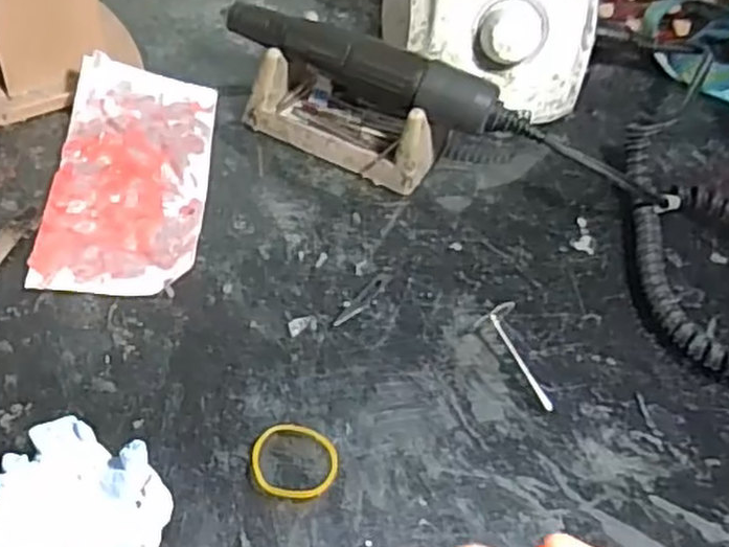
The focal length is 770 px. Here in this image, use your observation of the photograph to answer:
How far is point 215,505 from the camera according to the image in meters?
0.28

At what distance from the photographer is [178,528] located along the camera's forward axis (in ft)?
0.89

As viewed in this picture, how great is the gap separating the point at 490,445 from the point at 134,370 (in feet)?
0.49

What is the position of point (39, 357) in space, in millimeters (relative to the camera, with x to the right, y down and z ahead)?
(-136, 35, 301)

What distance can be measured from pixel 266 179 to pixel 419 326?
0.366ft

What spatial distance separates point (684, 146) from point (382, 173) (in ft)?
0.60

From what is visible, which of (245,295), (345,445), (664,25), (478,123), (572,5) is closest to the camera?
(345,445)

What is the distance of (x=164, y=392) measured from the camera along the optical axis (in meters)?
0.30

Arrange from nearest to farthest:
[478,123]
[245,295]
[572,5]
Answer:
[245,295]
[478,123]
[572,5]

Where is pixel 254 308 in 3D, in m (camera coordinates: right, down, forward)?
(-0.050, 0.016, 0.340)

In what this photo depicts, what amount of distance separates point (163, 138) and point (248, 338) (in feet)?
0.42

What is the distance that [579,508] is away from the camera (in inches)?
12.26

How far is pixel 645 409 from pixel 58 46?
33.6 cm

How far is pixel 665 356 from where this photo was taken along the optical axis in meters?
0.37

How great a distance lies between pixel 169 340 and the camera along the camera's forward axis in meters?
0.32

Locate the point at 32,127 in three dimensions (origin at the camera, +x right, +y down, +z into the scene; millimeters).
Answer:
(-175, -77, 383)

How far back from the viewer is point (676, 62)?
1.642 feet

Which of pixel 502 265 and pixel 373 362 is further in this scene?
pixel 502 265

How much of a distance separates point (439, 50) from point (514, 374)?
0.18 meters

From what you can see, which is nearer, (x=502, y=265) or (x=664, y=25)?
(x=502, y=265)

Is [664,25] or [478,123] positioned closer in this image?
[478,123]

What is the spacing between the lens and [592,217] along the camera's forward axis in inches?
16.32

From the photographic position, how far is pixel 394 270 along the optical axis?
14.49 inches
